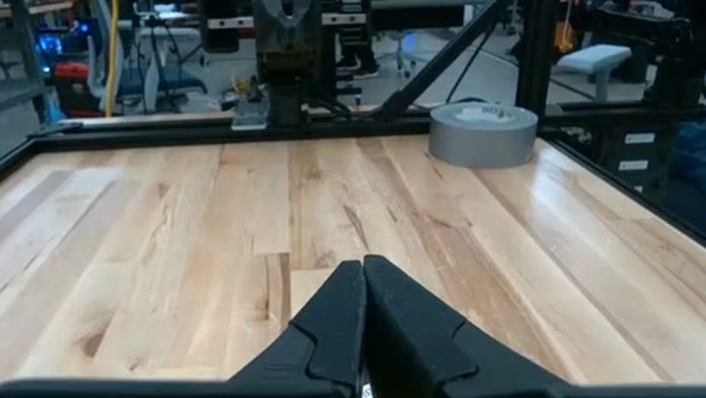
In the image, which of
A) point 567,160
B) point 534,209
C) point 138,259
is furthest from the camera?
point 567,160

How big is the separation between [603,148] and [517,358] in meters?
0.857

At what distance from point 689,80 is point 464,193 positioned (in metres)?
0.491

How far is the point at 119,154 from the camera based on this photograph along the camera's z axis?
678 millimetres

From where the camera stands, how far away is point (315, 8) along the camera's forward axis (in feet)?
1.745

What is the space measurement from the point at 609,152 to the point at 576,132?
68 millimetres

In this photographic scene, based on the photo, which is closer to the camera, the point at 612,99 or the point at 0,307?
the point at 0,307

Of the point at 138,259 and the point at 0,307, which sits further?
the point at 138,259

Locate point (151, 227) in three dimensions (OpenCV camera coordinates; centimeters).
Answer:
(-20.3, 2.9, 49.7)

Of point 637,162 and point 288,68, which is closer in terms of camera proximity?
point 288,68

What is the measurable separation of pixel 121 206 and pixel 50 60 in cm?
324.3

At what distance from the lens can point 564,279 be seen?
16.85 inches

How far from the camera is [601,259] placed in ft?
1.484

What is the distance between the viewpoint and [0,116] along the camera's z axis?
9.523 ft

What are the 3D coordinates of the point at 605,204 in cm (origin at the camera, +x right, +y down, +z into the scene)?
(26.0, 0.5, 54.2)

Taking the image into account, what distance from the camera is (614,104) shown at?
32.60 inches

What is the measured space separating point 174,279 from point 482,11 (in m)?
0.545

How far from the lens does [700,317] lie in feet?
1.269

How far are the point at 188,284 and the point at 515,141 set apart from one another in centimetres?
43.5

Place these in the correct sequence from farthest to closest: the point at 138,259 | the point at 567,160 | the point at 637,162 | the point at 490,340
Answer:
the point at 637,162
the point at 567,160
the point at 138,259
the point at 490,340

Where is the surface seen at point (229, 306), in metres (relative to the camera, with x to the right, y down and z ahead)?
(-0.097, 0.084, 0.392)

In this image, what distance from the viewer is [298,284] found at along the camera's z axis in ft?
1.370

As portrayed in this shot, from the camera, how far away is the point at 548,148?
694mm
